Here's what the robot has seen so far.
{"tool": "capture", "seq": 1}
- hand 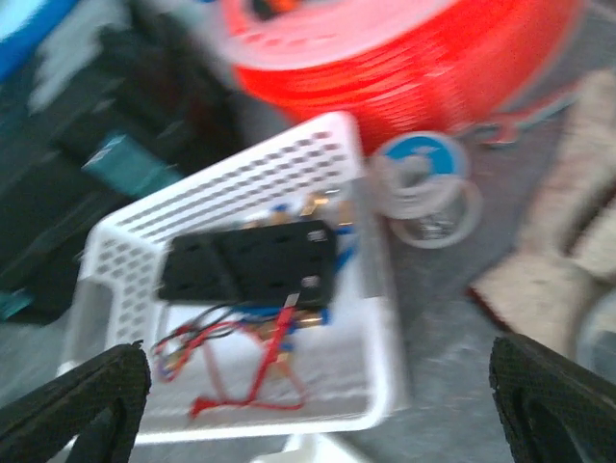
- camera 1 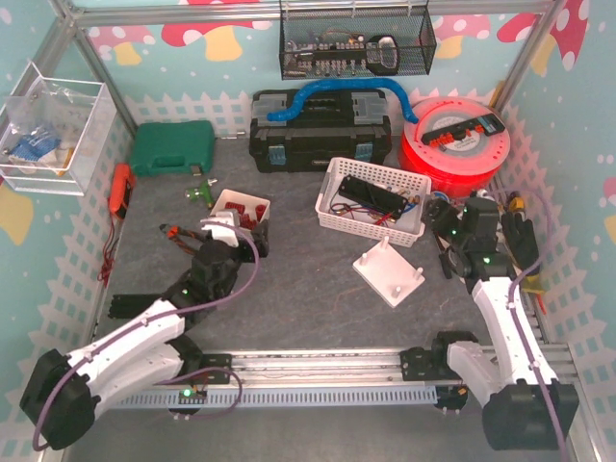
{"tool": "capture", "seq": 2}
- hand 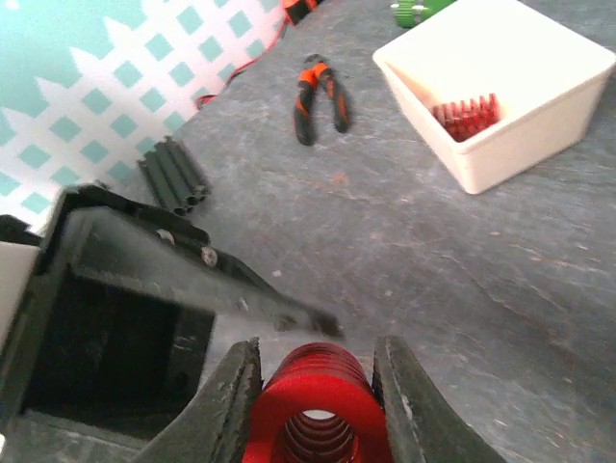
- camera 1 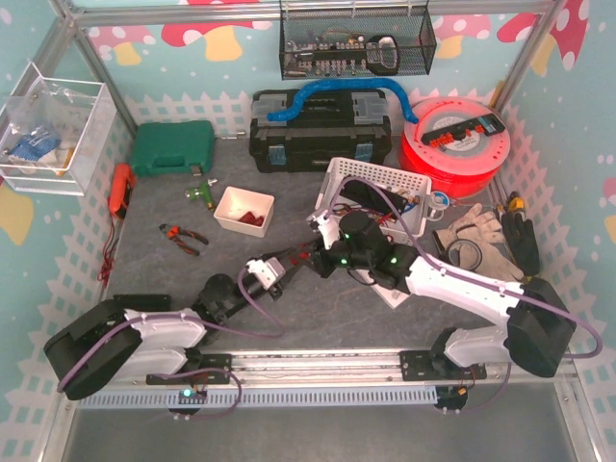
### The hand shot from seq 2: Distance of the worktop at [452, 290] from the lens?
It's roughly 268 mm from the lens.

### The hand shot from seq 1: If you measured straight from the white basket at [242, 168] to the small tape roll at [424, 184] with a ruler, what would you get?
Roughly 156 mm.

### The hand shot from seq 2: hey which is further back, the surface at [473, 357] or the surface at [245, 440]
It's the surface at [473, 357].

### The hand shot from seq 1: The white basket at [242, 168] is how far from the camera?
I'd say 322 mm.

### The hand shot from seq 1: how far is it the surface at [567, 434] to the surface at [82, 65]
Roughly 367 mm in a straight line.

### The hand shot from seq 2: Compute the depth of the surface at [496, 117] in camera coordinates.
Close to 320 mm.

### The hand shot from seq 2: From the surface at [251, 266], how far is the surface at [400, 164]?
About 170 mm apart.

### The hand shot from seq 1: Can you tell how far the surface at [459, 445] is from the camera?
About 229 mm.

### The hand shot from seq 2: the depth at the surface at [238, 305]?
That's 109 mm.

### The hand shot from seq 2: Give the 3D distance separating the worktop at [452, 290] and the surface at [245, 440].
I get 225 mm.

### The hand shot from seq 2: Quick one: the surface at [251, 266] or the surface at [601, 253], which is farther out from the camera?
It would be the surface at [251, 266].

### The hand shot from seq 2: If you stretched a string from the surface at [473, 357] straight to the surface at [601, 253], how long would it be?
About 106 mm, straight-line.

